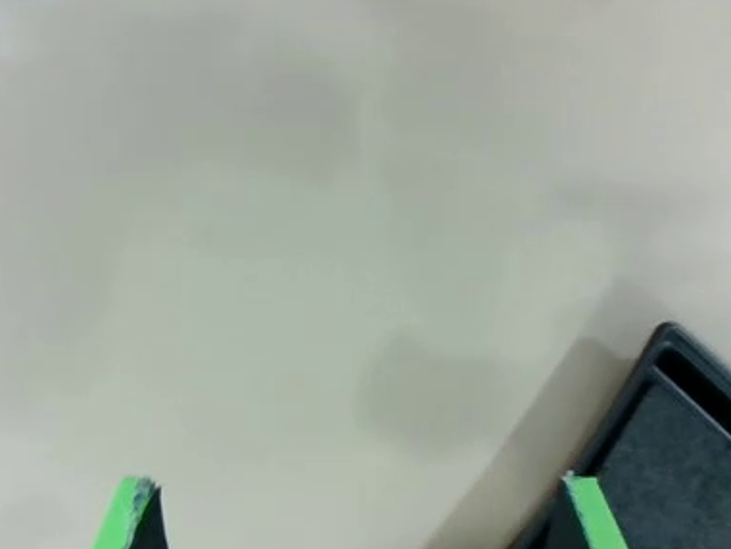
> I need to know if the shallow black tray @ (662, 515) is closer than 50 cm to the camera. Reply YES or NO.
YES.
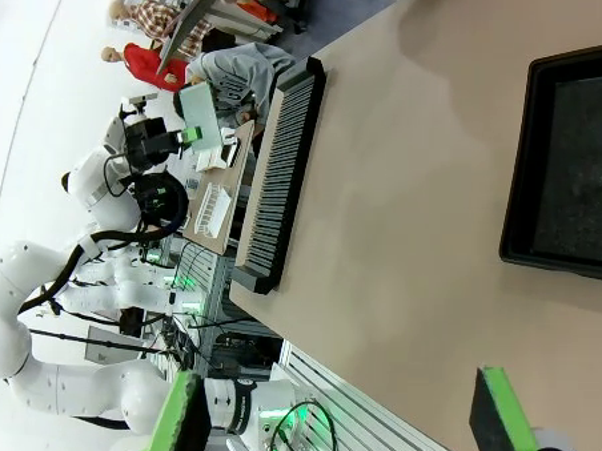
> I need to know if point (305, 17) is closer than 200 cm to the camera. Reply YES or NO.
NO.
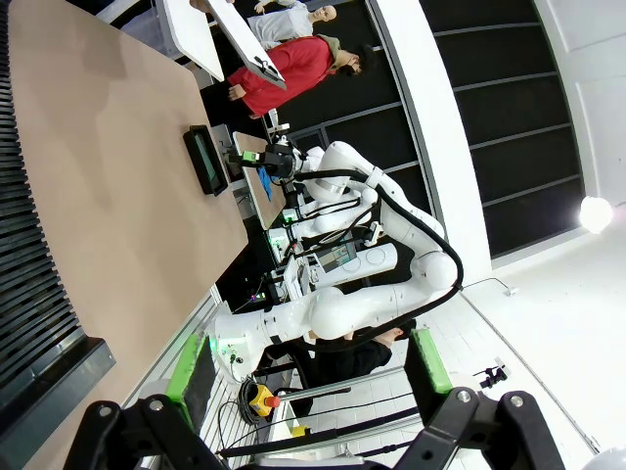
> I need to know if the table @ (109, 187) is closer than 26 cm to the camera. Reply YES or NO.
NO.
